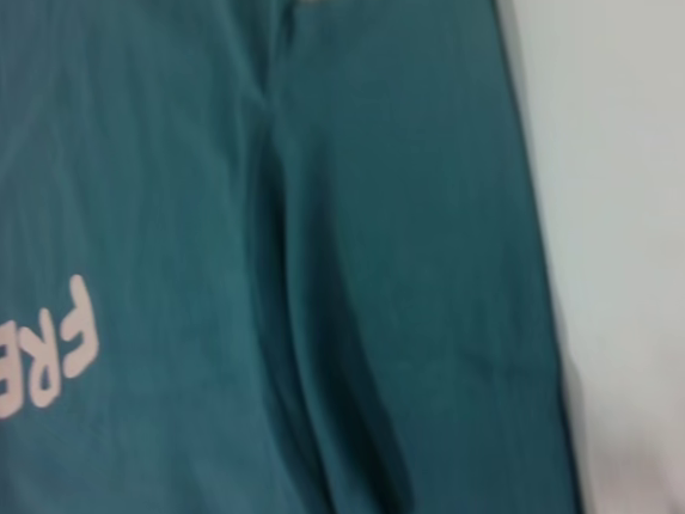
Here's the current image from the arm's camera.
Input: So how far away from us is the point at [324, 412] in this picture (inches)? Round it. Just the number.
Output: 10
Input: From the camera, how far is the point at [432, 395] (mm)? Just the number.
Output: 235
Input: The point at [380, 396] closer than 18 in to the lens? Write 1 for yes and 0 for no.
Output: 1
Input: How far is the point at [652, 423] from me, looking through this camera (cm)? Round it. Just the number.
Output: 19
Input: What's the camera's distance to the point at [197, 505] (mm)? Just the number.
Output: 291
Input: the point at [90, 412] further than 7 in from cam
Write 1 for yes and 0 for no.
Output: 1
